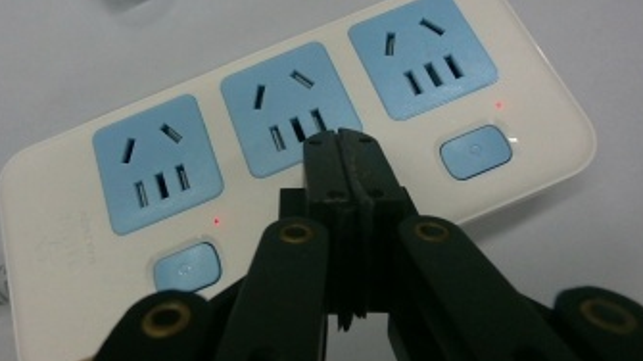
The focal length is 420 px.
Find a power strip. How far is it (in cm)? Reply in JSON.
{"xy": [137, 198], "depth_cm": 11.9}
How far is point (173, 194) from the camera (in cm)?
11.8
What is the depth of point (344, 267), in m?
0.08
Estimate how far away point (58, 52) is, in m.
0.18
